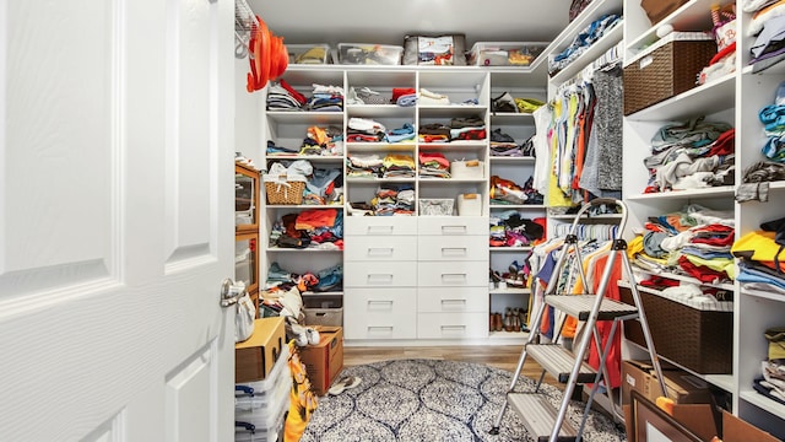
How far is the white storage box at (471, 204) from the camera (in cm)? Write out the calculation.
Edge pixels: (457, 204), (482, 204)
Actual size ≈ 20.1 cm
Size in pixels = 482 - 457 = 25 px
Focal length ≈ 380 px
Depth = focal length · actual size / size in pixels = 380 · 20.1 / 25 = 305.5 cm
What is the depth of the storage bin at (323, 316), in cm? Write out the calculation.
Edge pixels: (304, 317), (343, 317)
Actual size ≈ 29.0 cm
Size in pixels = 343 - 304 = 39 px
Depth = focal length · actual size / size in pixels = 380 · 29.0 / 39 = 282.6 cm
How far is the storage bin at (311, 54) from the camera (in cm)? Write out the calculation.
Edge pixels: (288, 54), (331, 54)
Actual size ≈ 32.8 cm
Size in pixels = 331 - 288 = 43 px
Depth = focal length · actual size / size in pixels = 380 · 32.8 / 43 = 289.9 cm
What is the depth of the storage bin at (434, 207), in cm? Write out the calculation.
Edge pixels: (418, 207), (455, 207)
Actual size ≈ 29.3 cm
Size in pixels = 455 - 418 = 37 px
Depth = focal length · actual size / size in pixels = 380 · 29.3 / 37 = 300.9 cm
